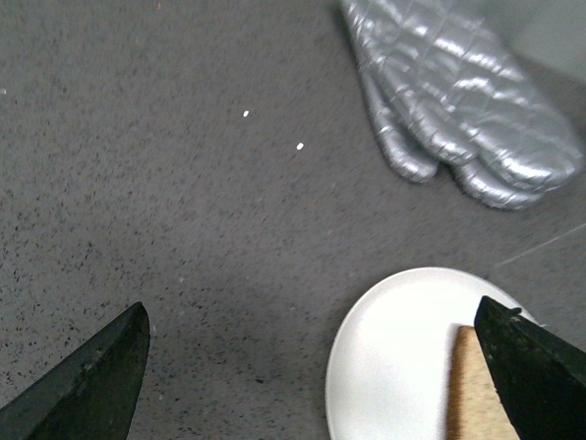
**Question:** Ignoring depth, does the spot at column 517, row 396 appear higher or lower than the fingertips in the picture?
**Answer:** Lower

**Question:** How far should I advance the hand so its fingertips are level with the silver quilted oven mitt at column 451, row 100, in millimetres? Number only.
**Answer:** 294

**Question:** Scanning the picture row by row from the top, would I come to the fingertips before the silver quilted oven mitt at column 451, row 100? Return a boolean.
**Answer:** False

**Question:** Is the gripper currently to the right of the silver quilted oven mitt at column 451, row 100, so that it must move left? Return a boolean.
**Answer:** False

